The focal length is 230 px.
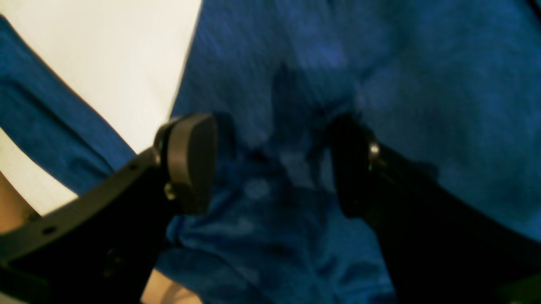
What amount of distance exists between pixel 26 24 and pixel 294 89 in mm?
203

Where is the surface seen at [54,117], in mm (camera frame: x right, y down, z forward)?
(-173, -28, 183)

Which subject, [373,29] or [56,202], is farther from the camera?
[56,202]

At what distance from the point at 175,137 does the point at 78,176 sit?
174 millimetres

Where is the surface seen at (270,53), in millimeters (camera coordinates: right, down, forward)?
(0, -49, 115)

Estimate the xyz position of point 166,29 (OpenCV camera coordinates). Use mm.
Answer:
(-59, -70, 131)

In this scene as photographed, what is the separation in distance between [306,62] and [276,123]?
33 millimetres

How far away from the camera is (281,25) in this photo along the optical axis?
4.29 inches

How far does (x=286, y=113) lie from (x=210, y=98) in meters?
0.045

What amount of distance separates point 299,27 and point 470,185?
0.330ft

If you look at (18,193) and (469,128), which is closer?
(469,128)

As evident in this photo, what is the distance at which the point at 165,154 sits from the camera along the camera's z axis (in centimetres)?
7.9

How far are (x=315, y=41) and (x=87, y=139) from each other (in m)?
0.185

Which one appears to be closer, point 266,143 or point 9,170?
point 266,143

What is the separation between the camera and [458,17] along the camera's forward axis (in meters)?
0.088

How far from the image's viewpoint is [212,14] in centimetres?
11.7

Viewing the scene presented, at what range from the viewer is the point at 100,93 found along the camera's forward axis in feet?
0.530

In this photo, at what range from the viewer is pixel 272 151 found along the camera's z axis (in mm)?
113

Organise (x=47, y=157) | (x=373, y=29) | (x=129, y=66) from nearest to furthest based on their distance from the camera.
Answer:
(x=373, y=29) → (x=129, y=66) → (x=47, y=157)

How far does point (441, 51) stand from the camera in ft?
0.312

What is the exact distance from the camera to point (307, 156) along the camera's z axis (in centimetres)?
11.3

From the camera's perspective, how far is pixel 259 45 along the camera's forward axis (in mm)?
115

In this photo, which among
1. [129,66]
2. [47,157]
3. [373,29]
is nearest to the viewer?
[373,29]
